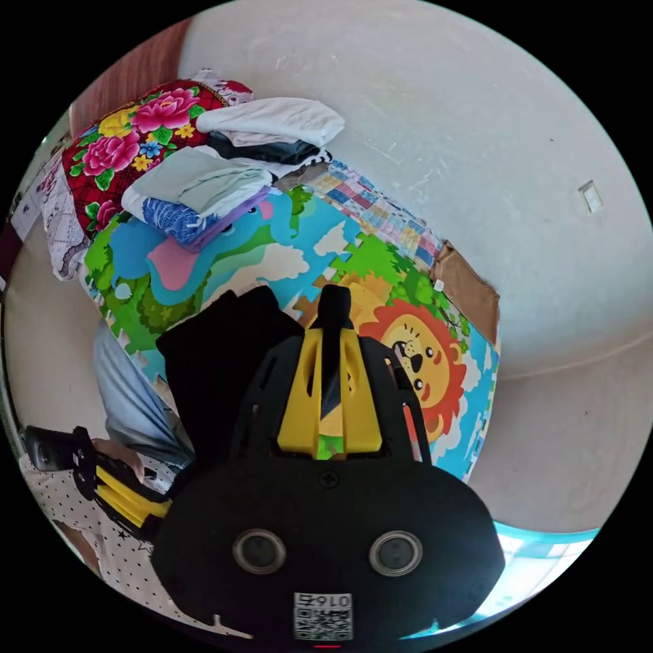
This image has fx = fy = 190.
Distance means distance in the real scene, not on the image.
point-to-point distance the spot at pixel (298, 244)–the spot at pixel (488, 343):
34.6 inches
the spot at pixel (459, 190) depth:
22.1 inches
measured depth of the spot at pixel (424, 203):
27.8 inches
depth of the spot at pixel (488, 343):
26.7 inches
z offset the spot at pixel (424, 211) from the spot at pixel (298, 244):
8.1 inches
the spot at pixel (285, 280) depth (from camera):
19.1 inches
